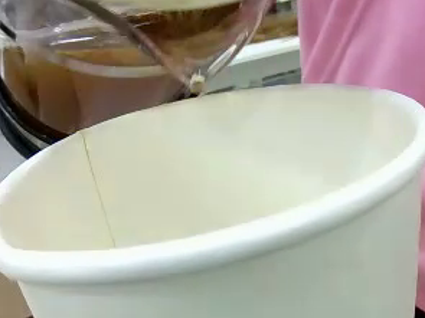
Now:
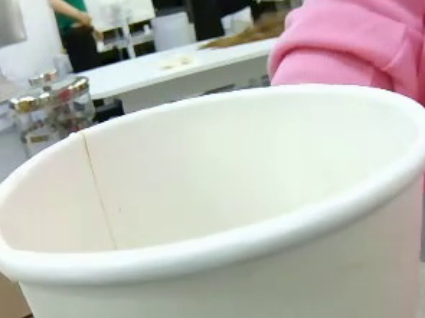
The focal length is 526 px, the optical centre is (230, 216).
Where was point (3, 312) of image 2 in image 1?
[4, 314]
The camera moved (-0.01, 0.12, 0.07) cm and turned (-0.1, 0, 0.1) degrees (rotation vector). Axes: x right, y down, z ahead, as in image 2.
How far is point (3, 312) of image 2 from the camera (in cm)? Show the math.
Match in image 1: (4, 314)
Lens distortion: too large to triangulate
Estimated depth: about 43.1 cm
